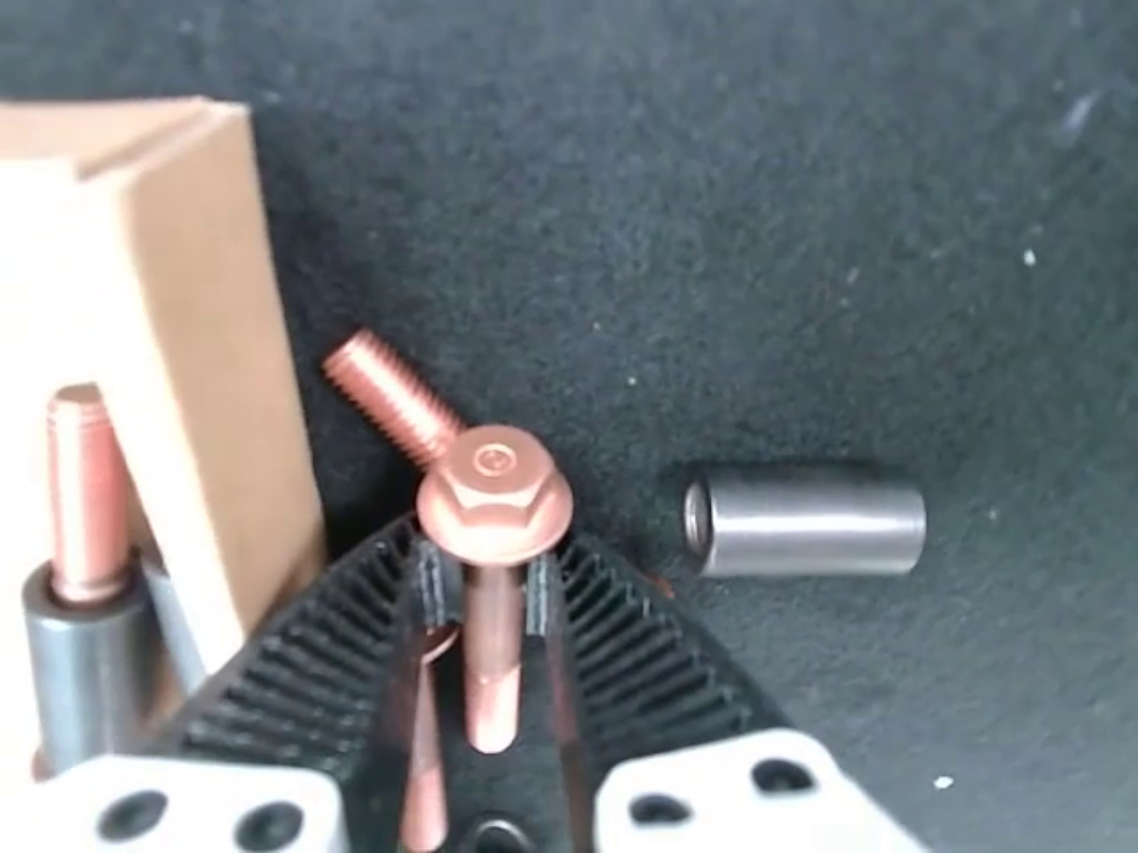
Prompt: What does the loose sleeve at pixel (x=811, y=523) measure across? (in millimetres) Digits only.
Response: 17

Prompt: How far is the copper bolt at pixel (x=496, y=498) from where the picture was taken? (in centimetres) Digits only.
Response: 10.4

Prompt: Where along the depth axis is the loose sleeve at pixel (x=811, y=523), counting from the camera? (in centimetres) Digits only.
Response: 11.8

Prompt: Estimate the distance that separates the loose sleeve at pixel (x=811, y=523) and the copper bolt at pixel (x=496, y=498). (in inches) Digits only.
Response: 1.9

